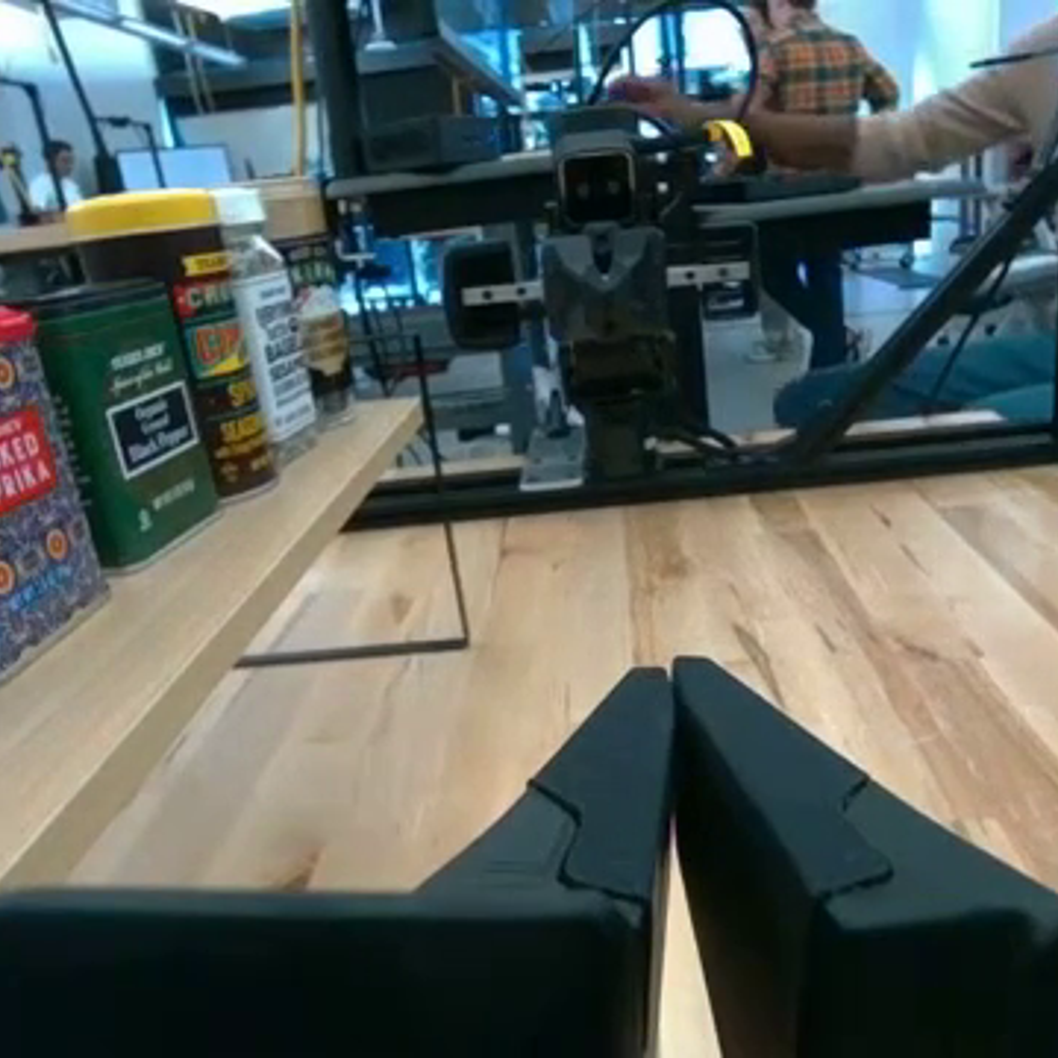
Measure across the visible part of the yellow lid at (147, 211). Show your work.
Actual size ~ 4.6 cm
Endpoints: (69, 221), (212, 203)
Size in the image = sqrt((212 - 69)**2 + (221 - 203)**2) = 144 px
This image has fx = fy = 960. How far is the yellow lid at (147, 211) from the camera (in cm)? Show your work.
Distance from the camera = focal length * actual size / size in the image = 960 * 4.6 / 144 = 30.7 cm
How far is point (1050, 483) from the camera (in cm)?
69.6
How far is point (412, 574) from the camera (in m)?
0.63
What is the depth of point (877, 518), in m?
0.65
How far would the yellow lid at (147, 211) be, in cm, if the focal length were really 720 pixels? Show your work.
Distance from the camera = focal length * actual size / size in the image = 720 * 4.6 / 144 = 23.0 cm
